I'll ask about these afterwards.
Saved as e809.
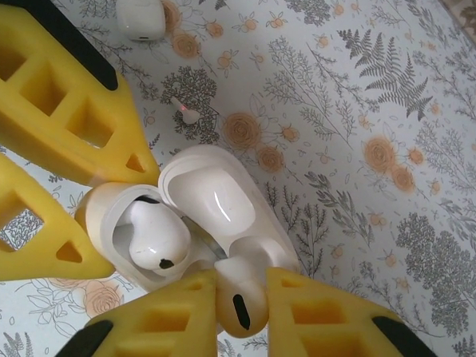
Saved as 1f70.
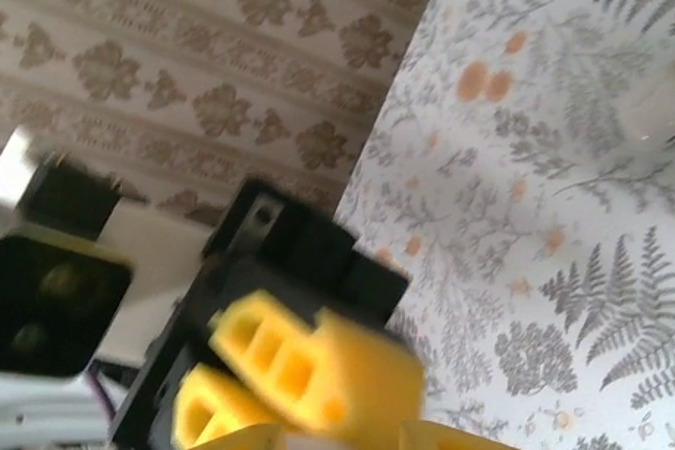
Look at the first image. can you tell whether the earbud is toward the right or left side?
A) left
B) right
A) left
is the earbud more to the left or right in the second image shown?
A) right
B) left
A) right
